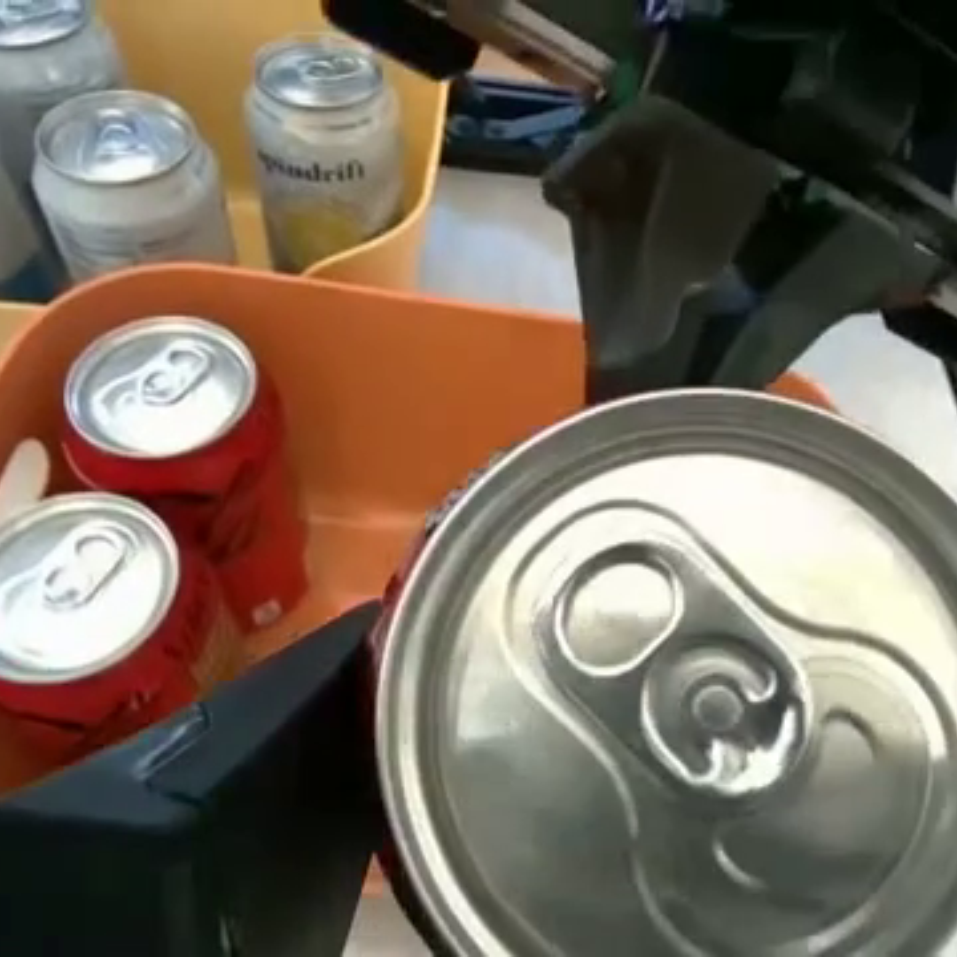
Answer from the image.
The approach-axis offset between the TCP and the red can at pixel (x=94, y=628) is 102 mm.
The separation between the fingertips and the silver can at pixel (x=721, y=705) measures 35 mm.
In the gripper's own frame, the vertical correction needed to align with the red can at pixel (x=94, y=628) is 57 mm down.
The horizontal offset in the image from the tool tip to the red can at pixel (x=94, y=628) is 134 mm to the left.
